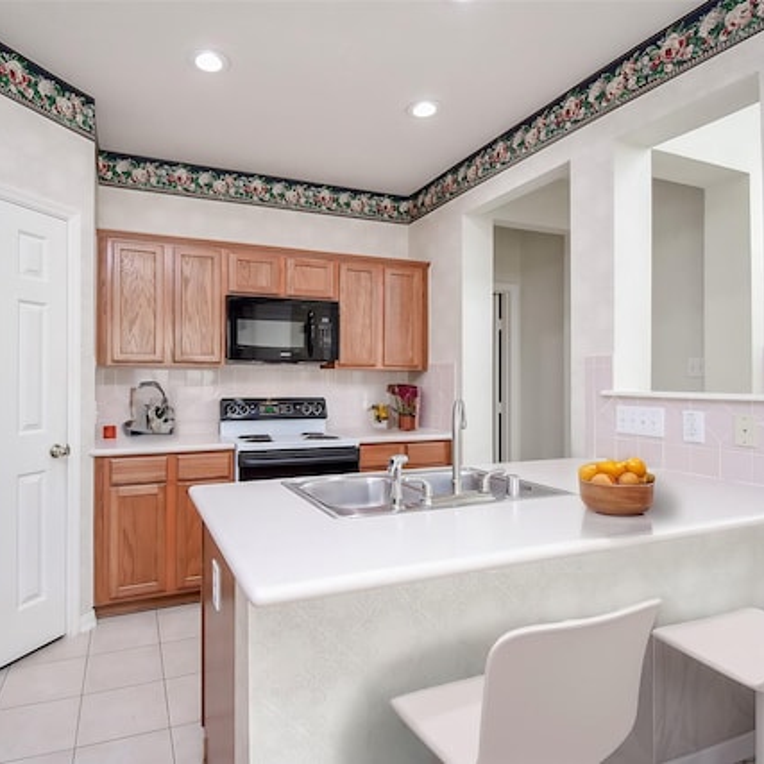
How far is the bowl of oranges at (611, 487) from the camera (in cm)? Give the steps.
Edges: (578, 485), (654, 485)
Actual size ≈ 18.6 cm
Size in pixels = 654 - 578 = 76 px
Focal length ≈ 530 px
Distance from the camera = focal length * actual size / size in pixels = 530 * 18.6 / 76 = 129.7 cm
